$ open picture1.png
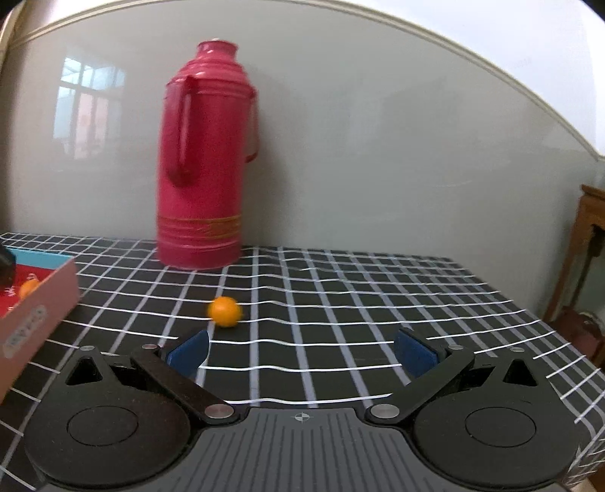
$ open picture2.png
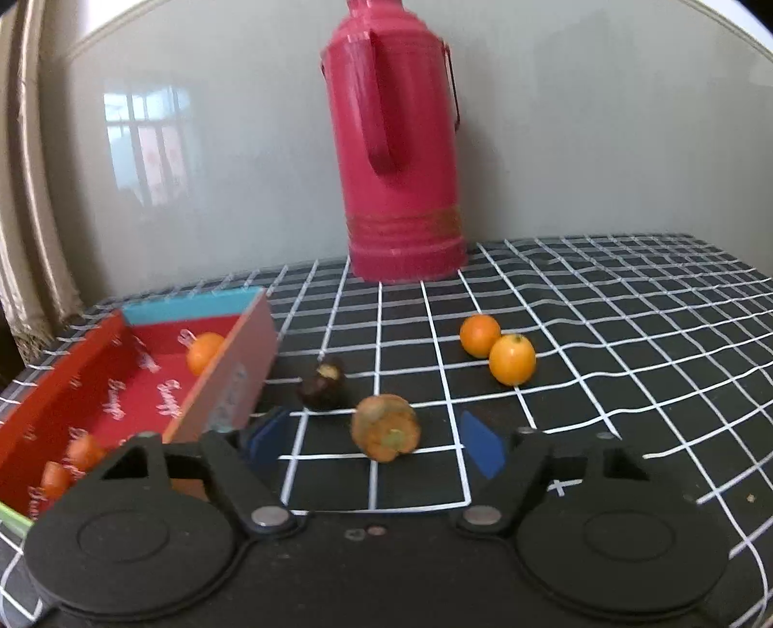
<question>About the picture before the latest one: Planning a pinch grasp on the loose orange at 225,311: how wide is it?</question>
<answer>35 millimeters.</answer>
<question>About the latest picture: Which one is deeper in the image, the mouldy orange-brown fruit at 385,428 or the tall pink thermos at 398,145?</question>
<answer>The tall pink thermos.</answer>
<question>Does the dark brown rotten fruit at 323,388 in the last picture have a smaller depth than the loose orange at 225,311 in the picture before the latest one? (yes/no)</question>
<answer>Yes.</answer>
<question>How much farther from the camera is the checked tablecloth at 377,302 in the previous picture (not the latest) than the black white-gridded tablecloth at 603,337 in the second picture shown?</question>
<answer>126 millimeters.</answer>
